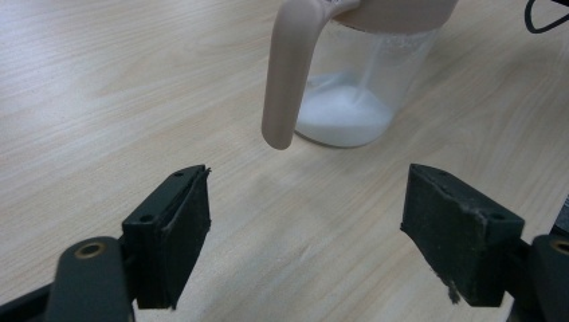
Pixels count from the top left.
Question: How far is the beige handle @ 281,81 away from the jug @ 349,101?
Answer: 5.0 centimetres.

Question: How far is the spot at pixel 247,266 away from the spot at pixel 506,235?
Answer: 9.9 centimetres.

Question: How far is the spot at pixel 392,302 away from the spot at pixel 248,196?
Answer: 8.3 centimetres.

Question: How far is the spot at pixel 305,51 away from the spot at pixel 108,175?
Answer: 12.1 centimetres.

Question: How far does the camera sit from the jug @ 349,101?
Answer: 15.4 centimetres.

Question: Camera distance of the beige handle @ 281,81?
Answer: 11.9 centimetres.

